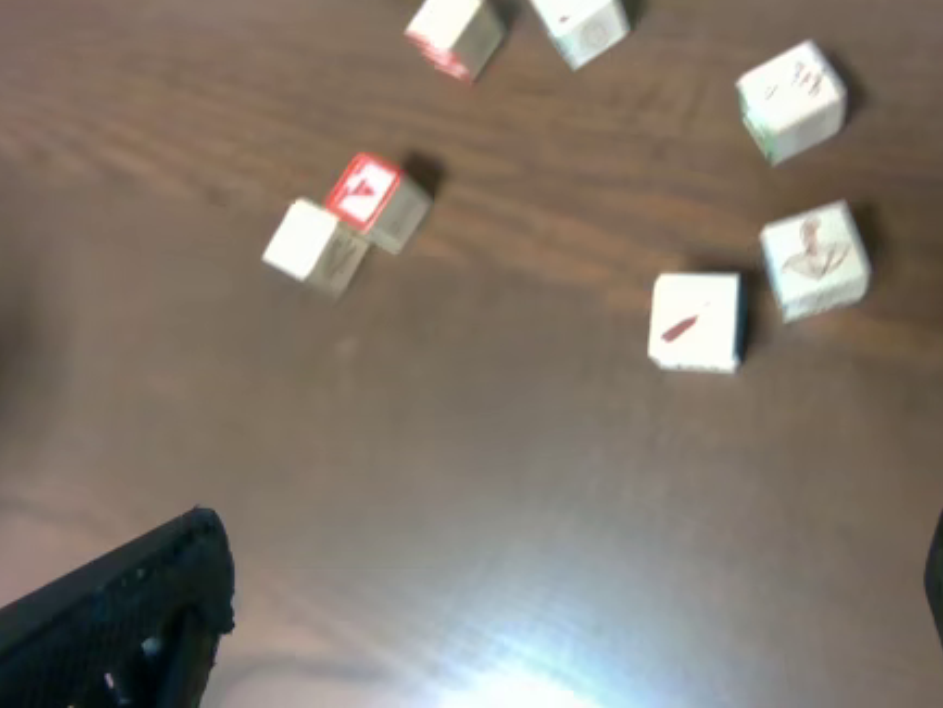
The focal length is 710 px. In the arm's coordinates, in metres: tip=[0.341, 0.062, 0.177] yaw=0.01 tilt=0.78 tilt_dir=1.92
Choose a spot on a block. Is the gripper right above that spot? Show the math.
Block: at (794, 98)
Where the gripper would land: (723, 547)
Offset right in the picture ≈ 0.040 m
Offset up in the picture ≈ 0.165 m
Picture right, in the arm's axes = (cos(yaw), sin(yaw)) = (cos(0.01), sin(0.01)) = (1.000, 0.010)
Picture up, in the arm's axes = (-sin(yaw), cos(yaw)) = (-0.010, 1.000)
Move = offset right × picture right + offset up × picture up = 0.040 × (1.000, 0.010) + 0.165 × (-0.010, 1.000) = (0.038, 0.165) m
Target = tip + move = (0.341, 0.062) + (0.038, 0.165) = (0.379, 0.227) m
Distance to move = √(0.038² + 0.165²) = 0.169 m
Lined up (within 0.02 m)? 0.169 ≥ 0.02, so no
